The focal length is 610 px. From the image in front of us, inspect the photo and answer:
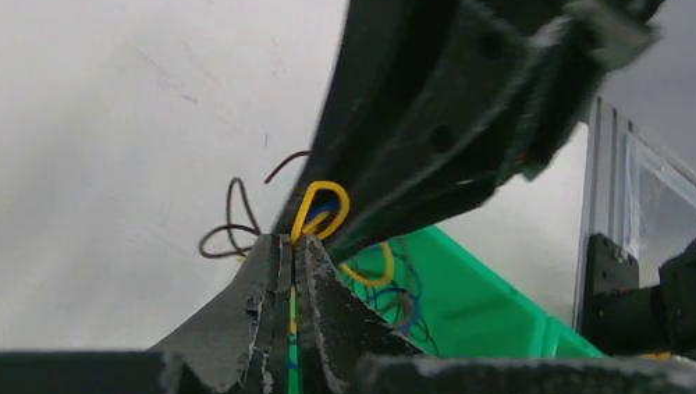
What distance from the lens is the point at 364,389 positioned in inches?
1.37

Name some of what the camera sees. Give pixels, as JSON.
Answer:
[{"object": "yellow cable", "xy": [322, 208]}]

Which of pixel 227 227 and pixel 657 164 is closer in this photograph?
pixel 227 227

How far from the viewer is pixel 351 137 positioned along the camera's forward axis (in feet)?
0.61

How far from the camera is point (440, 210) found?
0.702 feet

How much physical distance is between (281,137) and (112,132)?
5.34 inches

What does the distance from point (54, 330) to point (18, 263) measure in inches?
1.77

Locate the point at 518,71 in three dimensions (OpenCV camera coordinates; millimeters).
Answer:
(40, -30, 147)

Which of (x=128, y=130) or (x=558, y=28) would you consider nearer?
(x=558, y=28)

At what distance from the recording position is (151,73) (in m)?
0.44

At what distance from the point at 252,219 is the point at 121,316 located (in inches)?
4.57

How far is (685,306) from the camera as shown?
0.53 m

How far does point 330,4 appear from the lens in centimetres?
57.2

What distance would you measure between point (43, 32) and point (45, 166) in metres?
0.10

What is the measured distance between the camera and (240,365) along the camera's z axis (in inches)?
2.80

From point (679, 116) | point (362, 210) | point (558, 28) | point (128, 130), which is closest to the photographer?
point (558, 28)

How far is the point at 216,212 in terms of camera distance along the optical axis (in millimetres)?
428

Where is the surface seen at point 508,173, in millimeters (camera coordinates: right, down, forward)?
(55, -8, 212)
